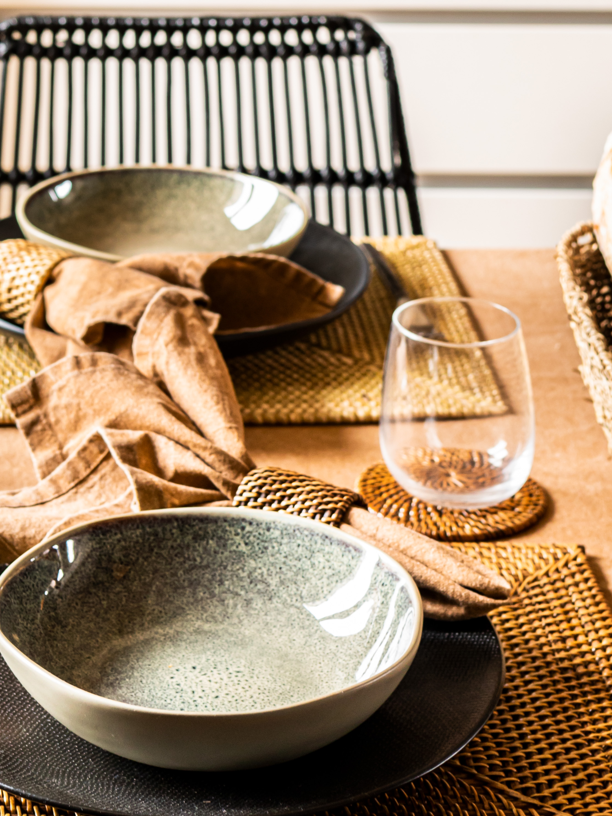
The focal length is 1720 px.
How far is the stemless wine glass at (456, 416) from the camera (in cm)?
91.2
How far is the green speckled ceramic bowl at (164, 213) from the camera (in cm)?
132.0
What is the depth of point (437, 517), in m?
0.946
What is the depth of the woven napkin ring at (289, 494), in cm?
84.2
